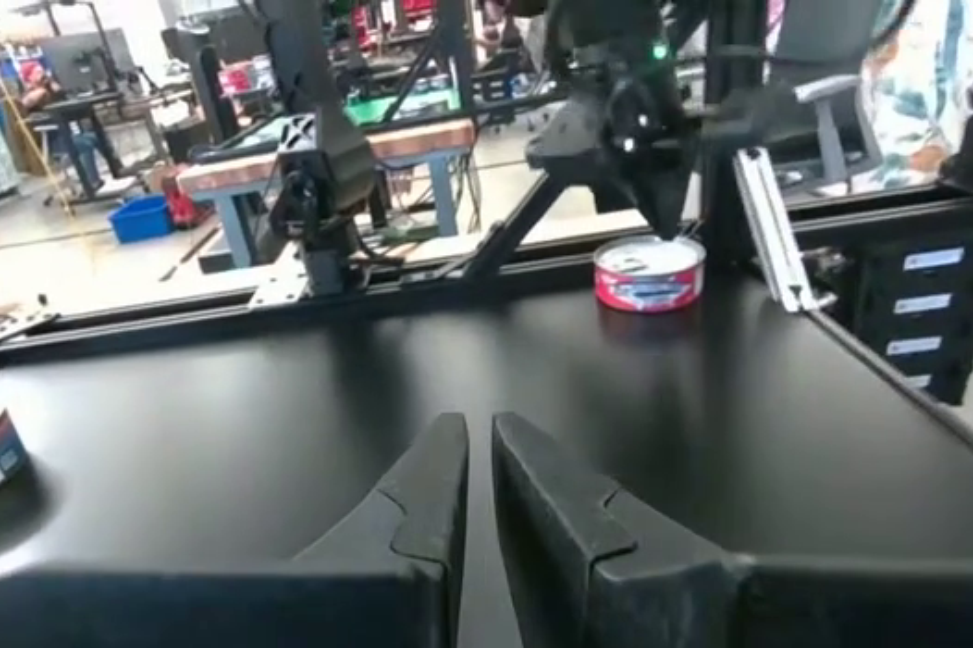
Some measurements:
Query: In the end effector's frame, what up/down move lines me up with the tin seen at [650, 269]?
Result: down by 52 mm
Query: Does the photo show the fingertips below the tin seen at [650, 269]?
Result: yes
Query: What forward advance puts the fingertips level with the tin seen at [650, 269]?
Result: 357 mm
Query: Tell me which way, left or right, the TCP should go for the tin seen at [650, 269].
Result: right
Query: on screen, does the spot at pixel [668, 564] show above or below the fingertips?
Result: below
